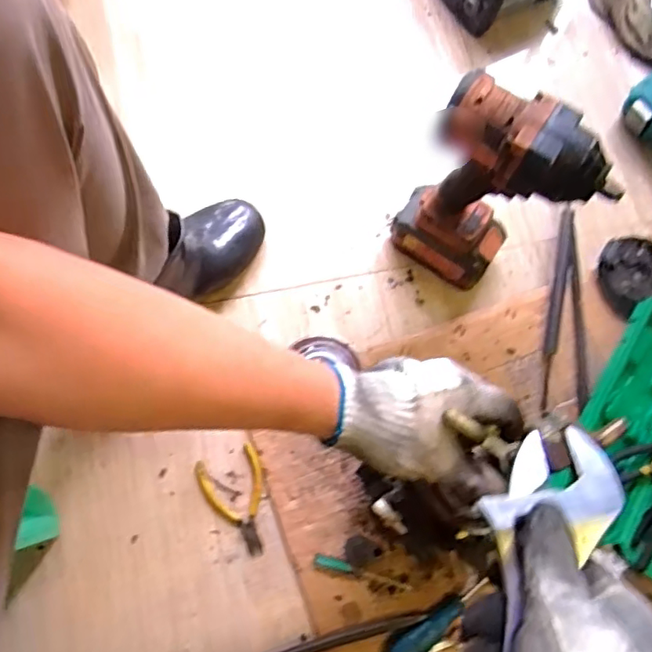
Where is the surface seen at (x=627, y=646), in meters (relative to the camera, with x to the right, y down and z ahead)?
(0.125, 0.133, 0.243)

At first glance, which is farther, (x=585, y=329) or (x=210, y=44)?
(x=210, y=44)

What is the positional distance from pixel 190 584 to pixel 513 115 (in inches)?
22.66

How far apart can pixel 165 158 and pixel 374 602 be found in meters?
1.153

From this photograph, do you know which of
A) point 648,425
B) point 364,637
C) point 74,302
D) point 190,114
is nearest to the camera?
point 74,302

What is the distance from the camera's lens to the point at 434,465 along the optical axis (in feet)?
1.229

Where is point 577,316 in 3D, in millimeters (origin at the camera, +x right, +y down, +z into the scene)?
(319, -12, 739)

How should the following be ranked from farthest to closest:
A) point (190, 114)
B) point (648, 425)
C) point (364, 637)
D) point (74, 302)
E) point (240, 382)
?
1. point (190, 114)
2. point (648, 425)
3. point (364, 637)
4. point (240, 382)
5. point (74, 302)

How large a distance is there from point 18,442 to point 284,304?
0.417m

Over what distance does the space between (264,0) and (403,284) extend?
2.391 feet

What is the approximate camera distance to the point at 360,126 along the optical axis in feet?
4.452

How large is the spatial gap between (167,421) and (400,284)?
1.545ft

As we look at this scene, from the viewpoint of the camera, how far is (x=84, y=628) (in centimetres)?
62.3

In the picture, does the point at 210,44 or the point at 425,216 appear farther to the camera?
the point at 210,44

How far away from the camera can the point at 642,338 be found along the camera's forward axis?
704 mm

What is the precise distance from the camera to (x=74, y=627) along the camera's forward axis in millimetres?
622

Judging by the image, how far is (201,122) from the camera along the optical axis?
4.488ft

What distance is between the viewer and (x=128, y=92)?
1.300 meters

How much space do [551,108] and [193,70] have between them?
3.179ft

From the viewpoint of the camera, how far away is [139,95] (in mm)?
1305

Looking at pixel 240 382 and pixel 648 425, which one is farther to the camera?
pixel 648 425

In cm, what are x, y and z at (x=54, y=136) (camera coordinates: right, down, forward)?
(-14.6, -10.2, 31.3)

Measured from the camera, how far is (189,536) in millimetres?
650
